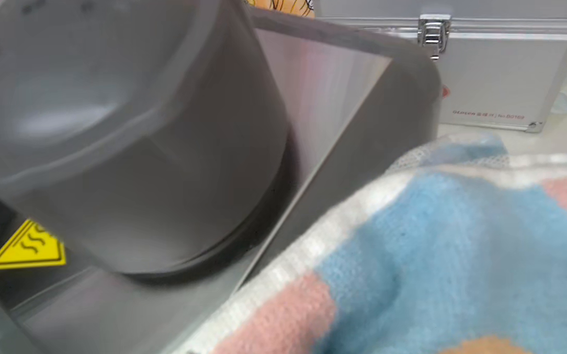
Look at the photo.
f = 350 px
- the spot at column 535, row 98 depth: 37 cm
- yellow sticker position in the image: column 27, row 247
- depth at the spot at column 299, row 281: 8 cm
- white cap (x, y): Not in view
